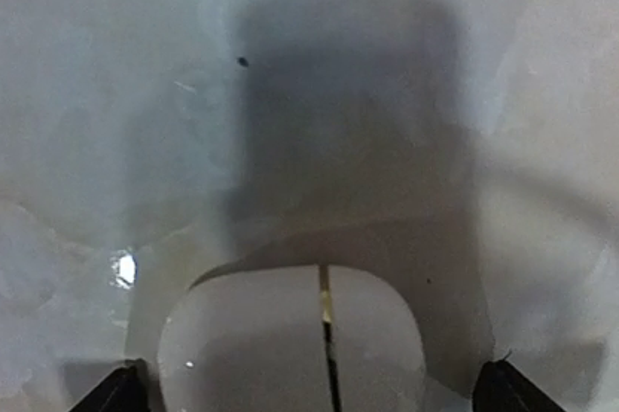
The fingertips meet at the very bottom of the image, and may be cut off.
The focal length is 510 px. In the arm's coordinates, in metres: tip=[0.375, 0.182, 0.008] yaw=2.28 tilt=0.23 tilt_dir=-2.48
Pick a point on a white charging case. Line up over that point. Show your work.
White charging case: at (290, 366)
Going straight down, the gripper lands at: (310, 395)
Error right in the image: about -0.003 m
Error up in the image: about 0.024 m
Image right, in the arm's axes = (cos(yaw), sin(yaw)) = (cos(2.28), sin(2.28)) = (-0.651, 0.759)
Image up, in the arm's axes = (-sin(yaw), cos(yaw)) = (-0.759, -0.651)
Move = error right * image right + error up * image up = -0.003 * (-0.651, 0.759) + 0.024 * (-0.759, -0.651) = (-0.016, -0.018) m
Goal = tip + move = (0.375, 0.182) + (-0.016, -0.018) = (0.359, 0.164) m
Length of the move = sqrt((-0.016)^2 + (-0.018)^2) = 0.024 m
Lined up already (within 0.02 m)? 0.024 >= 0.02, so no
